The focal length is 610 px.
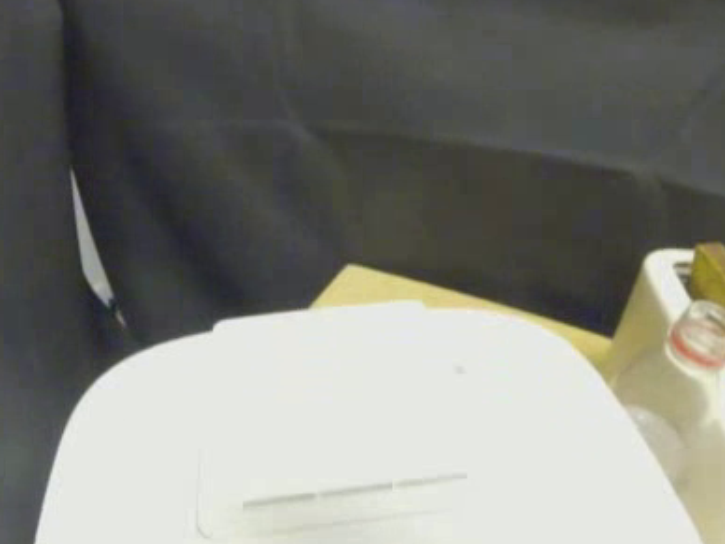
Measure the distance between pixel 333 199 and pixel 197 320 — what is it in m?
0.218

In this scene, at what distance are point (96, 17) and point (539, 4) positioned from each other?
12.83 inches

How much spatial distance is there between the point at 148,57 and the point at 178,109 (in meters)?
0.056

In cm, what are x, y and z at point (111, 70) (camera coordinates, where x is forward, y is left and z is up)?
(43.8, 20.0, 20.0)

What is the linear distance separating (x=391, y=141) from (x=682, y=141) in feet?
0.634

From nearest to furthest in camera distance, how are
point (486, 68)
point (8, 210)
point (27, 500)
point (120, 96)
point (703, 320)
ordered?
point (703, 320) < point (486, 68) < point (120, 96) < point (8, 210) < point (27, 500)

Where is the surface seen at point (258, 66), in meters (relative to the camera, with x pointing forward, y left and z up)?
(0.405, 0.072, 0.172)

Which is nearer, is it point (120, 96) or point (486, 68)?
point (486, 68)

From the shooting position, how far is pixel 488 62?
35.5 cm

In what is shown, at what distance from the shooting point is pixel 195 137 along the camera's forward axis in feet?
1.491

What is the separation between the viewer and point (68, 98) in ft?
1.516

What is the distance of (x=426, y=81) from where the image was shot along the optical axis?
1.234 ft

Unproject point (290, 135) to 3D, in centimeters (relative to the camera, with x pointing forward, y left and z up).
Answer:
(43.1, 5.2, 11.7)

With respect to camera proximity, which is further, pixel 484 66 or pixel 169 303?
pixel 169 303

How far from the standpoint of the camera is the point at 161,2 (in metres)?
0.392

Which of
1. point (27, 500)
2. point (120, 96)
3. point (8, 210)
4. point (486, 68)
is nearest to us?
point (486, 68)

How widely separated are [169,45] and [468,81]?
0.222 meters

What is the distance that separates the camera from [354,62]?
0.384 meters

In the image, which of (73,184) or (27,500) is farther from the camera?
(27,500)

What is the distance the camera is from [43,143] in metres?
0.479

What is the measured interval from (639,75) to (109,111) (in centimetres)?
40.1

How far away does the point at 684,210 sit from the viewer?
358mm

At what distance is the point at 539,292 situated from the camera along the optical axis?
1.438ft
